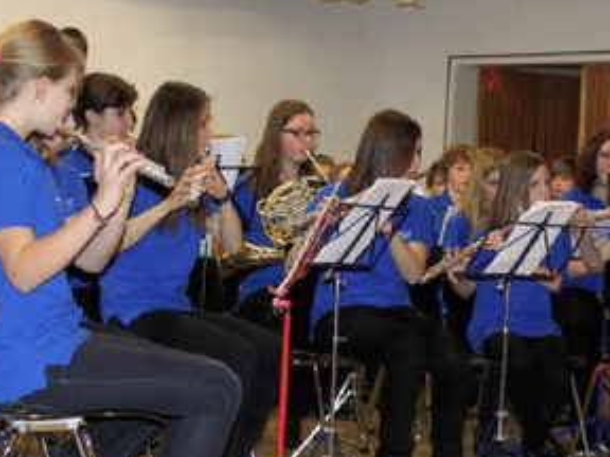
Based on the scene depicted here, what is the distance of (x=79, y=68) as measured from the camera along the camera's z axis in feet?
12.2

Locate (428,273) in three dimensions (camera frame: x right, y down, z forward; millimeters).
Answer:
(465, 171, 5777)

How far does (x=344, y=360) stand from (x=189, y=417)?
195 centimetres

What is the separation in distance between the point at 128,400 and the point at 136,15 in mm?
8069

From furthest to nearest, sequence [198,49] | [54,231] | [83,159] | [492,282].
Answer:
1. [198,49]
2. [492,282]
3. [83,159]
4. [54,231]

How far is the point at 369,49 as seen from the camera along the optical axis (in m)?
13.1

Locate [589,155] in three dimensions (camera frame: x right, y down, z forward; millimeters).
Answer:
(1307, -336, 7080)

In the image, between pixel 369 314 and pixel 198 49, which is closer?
pixel 369 314

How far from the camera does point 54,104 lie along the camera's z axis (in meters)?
3.66

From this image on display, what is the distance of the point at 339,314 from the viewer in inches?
224

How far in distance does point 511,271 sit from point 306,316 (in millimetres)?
828

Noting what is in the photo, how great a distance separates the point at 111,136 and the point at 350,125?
787 cm

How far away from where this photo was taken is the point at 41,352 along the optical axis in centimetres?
355

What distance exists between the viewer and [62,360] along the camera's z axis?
3.57 metres

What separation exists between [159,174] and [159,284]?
4.05 feet

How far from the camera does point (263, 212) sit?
569 centimetres

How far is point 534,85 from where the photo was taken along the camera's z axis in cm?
1332

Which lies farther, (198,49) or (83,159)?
(198,49)

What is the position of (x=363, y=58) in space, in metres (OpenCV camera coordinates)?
(0.50, -1.45, 13.05)

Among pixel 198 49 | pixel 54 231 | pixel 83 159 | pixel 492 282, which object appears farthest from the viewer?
pixel 198 49

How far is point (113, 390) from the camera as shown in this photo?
356 cm

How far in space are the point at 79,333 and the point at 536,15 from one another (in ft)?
29.8

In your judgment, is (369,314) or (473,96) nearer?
(369,314)
